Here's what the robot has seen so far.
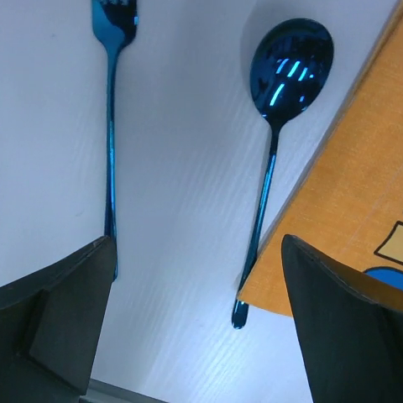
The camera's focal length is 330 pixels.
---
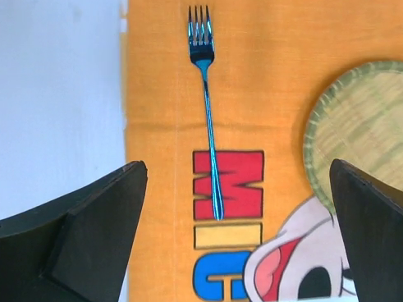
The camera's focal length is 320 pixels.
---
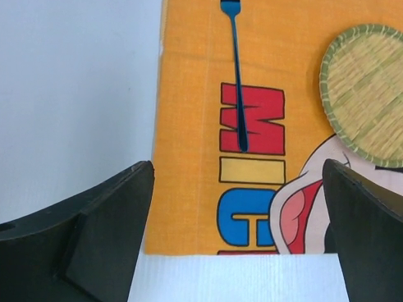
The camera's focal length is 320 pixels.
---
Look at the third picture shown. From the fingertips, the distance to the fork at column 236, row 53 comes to 23.5 cm.
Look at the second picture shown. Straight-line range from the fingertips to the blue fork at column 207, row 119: 17.8 cm.
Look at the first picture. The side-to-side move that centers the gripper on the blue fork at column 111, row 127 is 5.1 cm to the left.
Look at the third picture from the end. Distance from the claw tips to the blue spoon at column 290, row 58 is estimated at 9.6 cm.
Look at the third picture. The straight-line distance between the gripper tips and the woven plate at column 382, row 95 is 31.7 cm.
